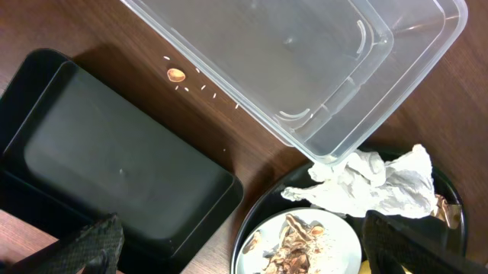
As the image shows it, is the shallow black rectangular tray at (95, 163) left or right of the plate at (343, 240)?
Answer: Left.
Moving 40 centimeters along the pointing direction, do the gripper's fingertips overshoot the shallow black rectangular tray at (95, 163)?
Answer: Yes.
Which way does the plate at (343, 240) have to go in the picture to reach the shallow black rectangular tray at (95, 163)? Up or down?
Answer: Up.
